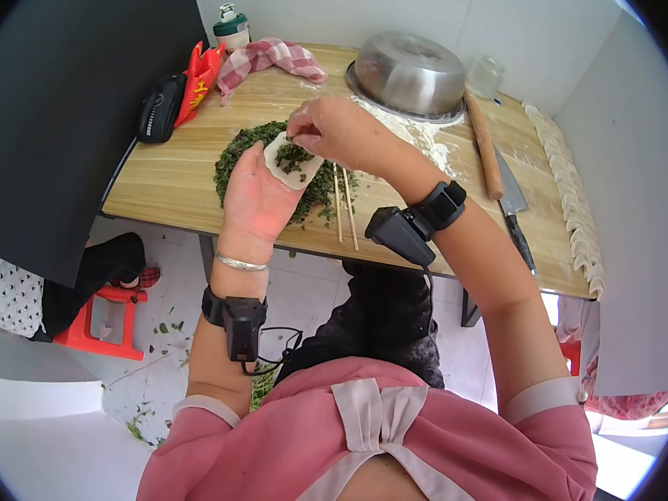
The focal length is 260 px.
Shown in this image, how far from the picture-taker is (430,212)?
0.743ft

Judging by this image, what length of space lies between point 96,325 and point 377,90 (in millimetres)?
1520

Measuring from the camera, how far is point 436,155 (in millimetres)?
428

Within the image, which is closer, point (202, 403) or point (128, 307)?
point (202, 403)

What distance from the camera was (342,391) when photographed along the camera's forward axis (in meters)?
0.275

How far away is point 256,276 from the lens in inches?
10.46

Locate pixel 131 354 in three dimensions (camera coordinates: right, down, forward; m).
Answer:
(-0.959, 0.499, 0.866)

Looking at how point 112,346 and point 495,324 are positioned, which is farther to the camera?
point 112,346

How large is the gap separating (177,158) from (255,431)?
0.466 metres

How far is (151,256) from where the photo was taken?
1051mm

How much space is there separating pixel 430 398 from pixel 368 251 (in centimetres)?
21.4

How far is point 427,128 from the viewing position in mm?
447

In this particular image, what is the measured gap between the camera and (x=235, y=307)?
0.726 ft

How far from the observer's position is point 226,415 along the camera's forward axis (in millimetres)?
214

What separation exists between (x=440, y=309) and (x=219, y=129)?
1.029 m

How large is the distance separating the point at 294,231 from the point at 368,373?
24.7 centimetres

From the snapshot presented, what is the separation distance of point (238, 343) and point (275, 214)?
140 millimetres

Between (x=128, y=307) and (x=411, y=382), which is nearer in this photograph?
(x=411, y=382)

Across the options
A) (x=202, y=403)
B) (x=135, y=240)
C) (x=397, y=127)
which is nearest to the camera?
(x=202, y=403)

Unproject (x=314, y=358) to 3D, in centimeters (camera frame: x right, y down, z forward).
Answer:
(-3.5, 20.0, 44.5)

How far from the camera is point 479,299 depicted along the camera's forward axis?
0.255 meters

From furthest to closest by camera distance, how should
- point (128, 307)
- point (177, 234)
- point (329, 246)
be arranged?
point (177, 234)
point (128, 307)
point (329, 246)

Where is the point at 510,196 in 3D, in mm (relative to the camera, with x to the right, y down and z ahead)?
(346, -104, 407)
